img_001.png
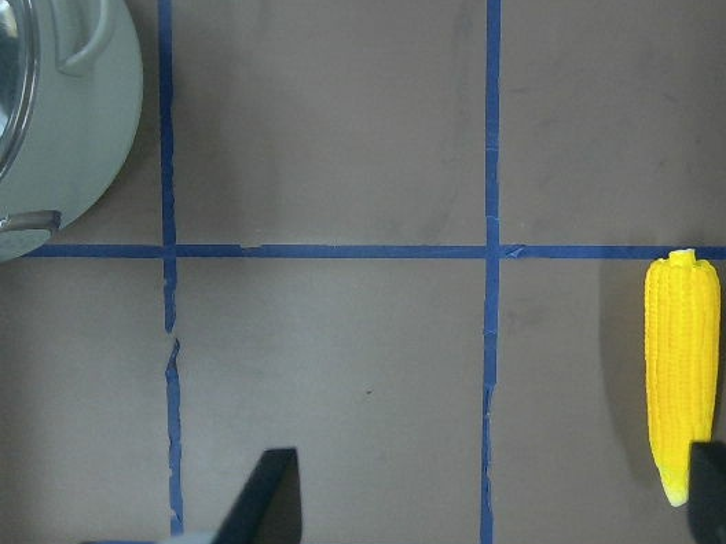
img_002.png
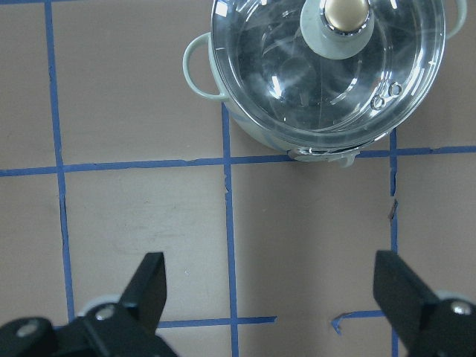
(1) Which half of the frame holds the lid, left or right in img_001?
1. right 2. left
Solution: 2. left
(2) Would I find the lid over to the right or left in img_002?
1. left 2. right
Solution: 2. right
